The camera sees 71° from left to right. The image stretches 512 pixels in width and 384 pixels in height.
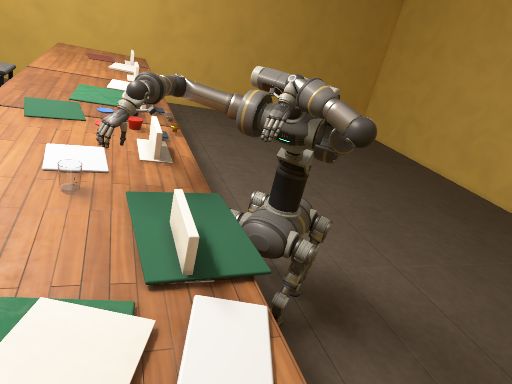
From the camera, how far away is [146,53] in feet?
18.414

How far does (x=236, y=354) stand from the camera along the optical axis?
0.722 m

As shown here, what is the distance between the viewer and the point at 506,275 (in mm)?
3035

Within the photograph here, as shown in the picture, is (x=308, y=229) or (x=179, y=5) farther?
(x=179, y=5)

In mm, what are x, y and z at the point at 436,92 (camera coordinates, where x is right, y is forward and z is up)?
(2926, 5853, 1613)

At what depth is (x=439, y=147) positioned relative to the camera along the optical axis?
5742 mm

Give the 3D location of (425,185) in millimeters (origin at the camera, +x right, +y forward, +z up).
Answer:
(2329, 4961, 89)

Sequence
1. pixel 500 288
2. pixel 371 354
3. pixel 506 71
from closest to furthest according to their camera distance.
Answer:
pixel 371 354
pixel 500 288
pixel 506 71

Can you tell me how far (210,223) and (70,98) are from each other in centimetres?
152.5

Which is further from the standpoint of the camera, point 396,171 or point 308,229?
point 396,171

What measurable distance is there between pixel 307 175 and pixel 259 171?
225.7cm

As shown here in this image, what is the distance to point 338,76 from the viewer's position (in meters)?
6.864

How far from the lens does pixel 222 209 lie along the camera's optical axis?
4.140ft

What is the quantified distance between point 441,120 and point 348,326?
15.806 ft

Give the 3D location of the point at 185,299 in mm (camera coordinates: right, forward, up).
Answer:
(-166, 852, -254)

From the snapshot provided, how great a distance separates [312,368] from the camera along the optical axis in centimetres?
170.8

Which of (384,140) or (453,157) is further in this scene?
(384,140)

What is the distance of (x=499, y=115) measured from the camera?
4.890m

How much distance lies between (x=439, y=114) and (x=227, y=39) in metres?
3.629

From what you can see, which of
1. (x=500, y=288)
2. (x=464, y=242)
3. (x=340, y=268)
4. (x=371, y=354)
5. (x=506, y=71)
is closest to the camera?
(x=371, y=354)

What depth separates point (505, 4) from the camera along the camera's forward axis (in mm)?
4897

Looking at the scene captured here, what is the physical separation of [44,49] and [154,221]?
533.3cm

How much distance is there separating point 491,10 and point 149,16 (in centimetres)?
491.5
